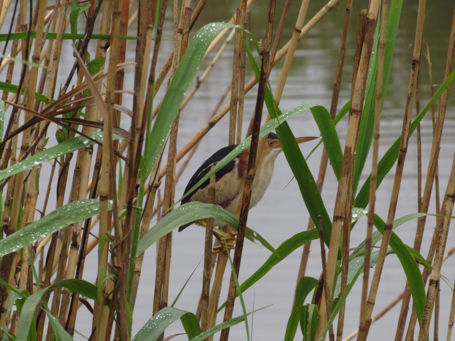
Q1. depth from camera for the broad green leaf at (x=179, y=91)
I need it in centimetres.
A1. Looks like 101.8 cm.

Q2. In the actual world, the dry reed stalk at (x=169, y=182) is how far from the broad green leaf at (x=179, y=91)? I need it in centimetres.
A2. About 25.6 cm apart.

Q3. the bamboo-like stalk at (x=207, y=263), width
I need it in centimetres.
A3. The bamboo-like stalk at (x=207, y=263): about 1.0 cm.

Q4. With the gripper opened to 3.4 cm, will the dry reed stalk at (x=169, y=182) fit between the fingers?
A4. yep

